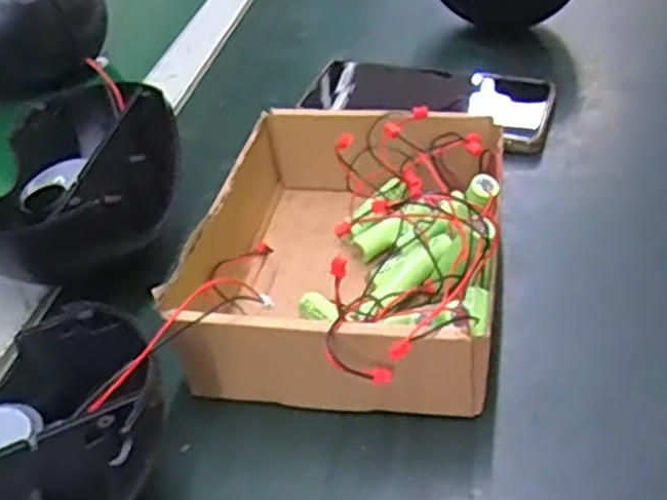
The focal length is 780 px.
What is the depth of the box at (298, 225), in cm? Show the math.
Opposite edges: (154, 291), (495, 289)
Real size ≈ 16.8 cm
Apparent size = √((495 - 154)² + (291 - 289)²) = 341 px
Depth = focal length · real size / apparent size = 780 · 16.8 / 341 = 38.4 cm
